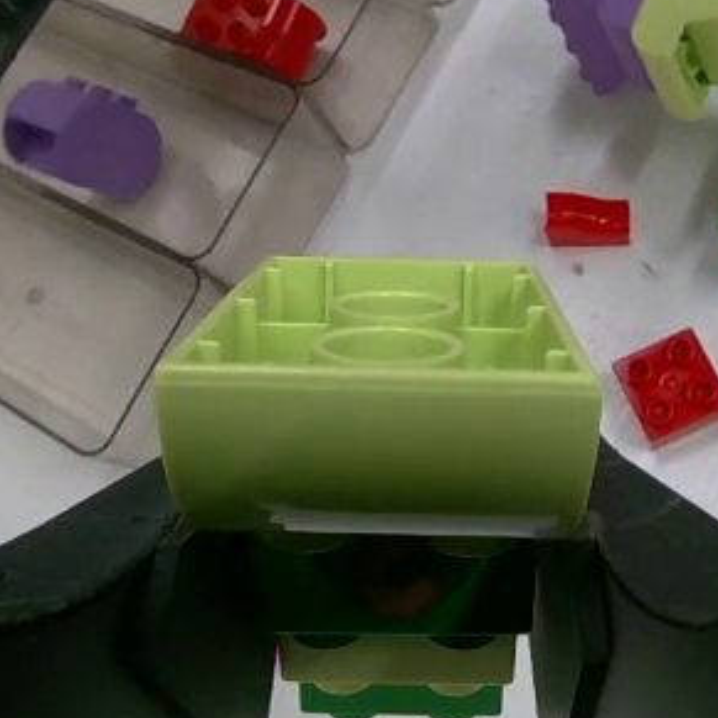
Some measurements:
Q1. If the photo is flipped horizontally, on which side of the purple brick @ (82, 134) would the bright green brick @ (373, 393) appear: right or left?
A1. left

Q2. Spin the picture half a turn in its own plane. Which side of the bright green brick @ (373, 393) is the purple brick @ (82, 134) on then, left or right?
A2. right

Q3. Assuming they are the same real size, which would fill less of this camera's frame, the purple brick @ (82, 134) or the bright green brick @ (373, 393)?
A3. the purple brick

Q4. A rope from the camera is just long enough to reach the bright green brick @ (373, 393). Would it reach the purple brick @ (82, 134) too?
A4. no

Q5. If objects in the photo were listed from top to bottom, which of the bright green brick @ (373, 393) or the purple brick @ (82, 134) would come earlier?
A5. the purple brick

